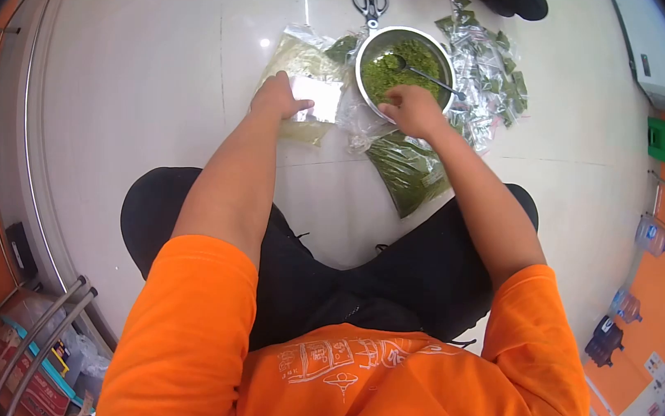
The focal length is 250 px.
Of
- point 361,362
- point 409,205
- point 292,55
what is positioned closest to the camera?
point 361,362

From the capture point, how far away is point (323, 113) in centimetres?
53.3

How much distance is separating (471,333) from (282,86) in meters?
0.592

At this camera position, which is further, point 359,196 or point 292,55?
point 359,196

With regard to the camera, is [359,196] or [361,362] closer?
[361,362]

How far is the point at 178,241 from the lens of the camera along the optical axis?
17.3 centimetres

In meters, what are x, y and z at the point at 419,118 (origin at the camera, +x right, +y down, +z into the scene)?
(0.126, -0.129, 0.336)

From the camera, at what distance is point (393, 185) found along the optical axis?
0.584 m

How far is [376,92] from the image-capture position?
50.3cm

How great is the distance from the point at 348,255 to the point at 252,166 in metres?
0.452

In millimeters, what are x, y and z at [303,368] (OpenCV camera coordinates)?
(-25, 138, 186)

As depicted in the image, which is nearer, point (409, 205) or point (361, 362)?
point (361, 362)

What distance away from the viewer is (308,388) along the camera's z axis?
0.165 meters

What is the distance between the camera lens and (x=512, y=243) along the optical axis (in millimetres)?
260

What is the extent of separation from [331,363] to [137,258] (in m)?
0.285

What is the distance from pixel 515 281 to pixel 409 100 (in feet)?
0.975

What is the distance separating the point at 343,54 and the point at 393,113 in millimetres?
234

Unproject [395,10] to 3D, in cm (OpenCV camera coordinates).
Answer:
(15.7, -49.6, 47.7)

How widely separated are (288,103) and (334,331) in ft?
1.266

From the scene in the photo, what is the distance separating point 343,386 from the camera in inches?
6.83

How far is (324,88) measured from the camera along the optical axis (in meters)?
0.521

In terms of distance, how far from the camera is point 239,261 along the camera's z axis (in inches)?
7.47

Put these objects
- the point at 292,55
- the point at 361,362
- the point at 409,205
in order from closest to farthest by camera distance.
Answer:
the point at 361,362 → the point at 292,55 → the point at 409,205
